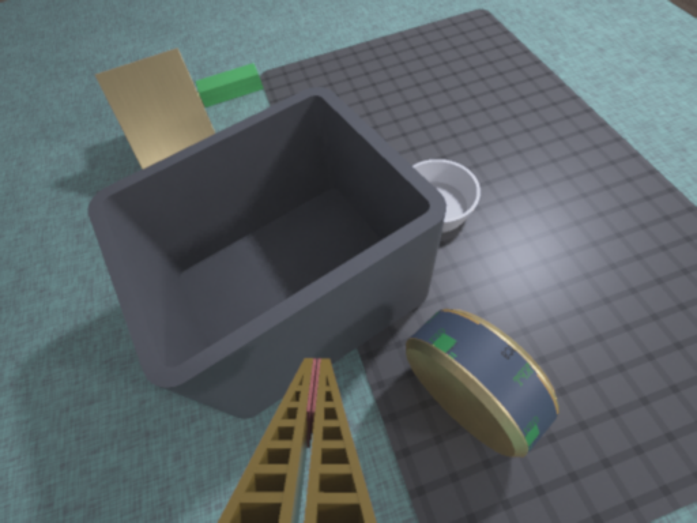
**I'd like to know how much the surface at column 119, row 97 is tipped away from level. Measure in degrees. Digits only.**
46

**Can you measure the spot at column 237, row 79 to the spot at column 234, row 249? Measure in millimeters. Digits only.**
225

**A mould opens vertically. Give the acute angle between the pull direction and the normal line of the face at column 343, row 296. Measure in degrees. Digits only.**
90

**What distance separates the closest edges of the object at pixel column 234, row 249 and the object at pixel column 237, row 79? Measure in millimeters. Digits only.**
181

